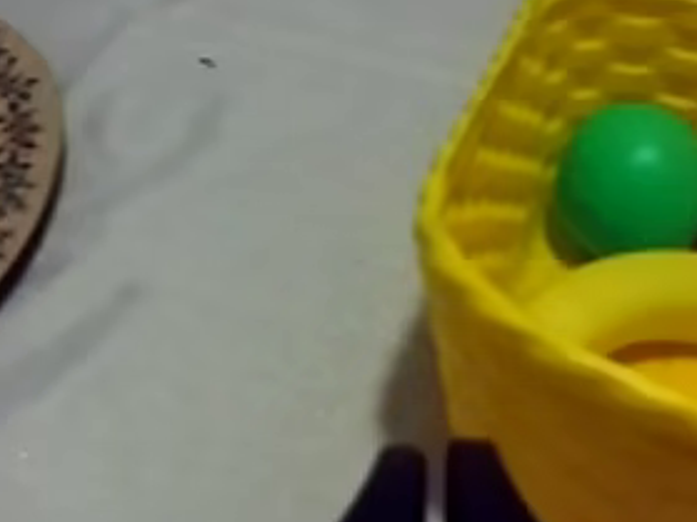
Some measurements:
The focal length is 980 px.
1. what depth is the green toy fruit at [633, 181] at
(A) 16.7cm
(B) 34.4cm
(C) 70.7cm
B
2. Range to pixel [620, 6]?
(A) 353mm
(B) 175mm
A
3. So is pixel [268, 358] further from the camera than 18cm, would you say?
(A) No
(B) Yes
B
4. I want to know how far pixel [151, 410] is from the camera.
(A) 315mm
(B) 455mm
A
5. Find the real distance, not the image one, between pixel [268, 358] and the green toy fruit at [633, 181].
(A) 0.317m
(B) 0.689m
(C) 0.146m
C
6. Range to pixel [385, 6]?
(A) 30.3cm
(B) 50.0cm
B
